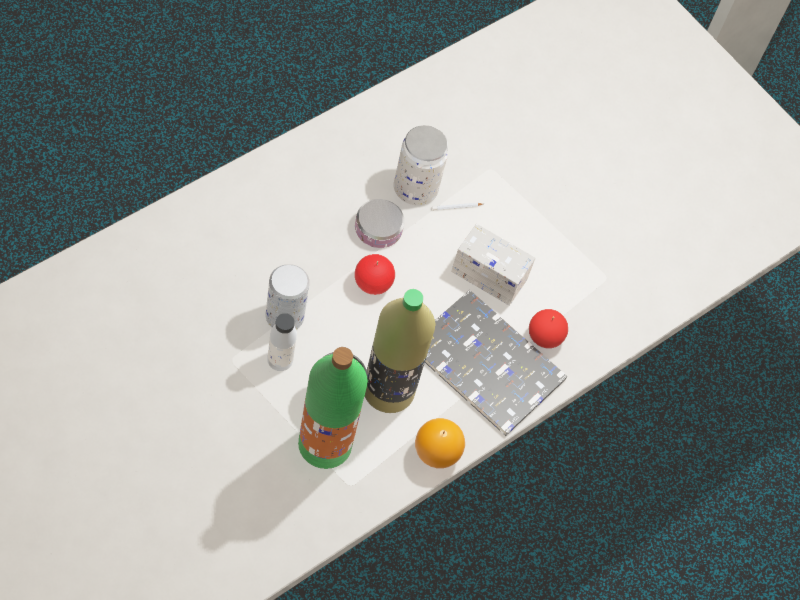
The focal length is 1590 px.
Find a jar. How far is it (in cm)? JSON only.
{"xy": [421, 165], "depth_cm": 272.9}
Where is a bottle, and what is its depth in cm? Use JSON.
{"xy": [399, 352], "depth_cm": 244.4}
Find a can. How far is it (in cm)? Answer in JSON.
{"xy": [287, 294], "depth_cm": 257.5}
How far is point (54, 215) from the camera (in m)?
3.639
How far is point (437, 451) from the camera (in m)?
2.534
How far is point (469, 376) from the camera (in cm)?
266.6
